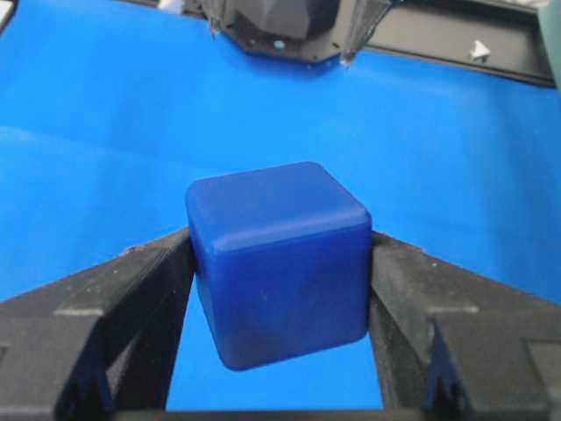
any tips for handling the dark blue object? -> keep it steady by its flat sides
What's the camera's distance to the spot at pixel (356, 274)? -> 131 mm
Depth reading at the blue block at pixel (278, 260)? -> 133 mm
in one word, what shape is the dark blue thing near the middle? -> cuboid
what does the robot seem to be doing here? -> it seems to be picking up or moving a blue block over a blue surface.
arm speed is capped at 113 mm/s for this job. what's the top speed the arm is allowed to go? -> 113 mm/s
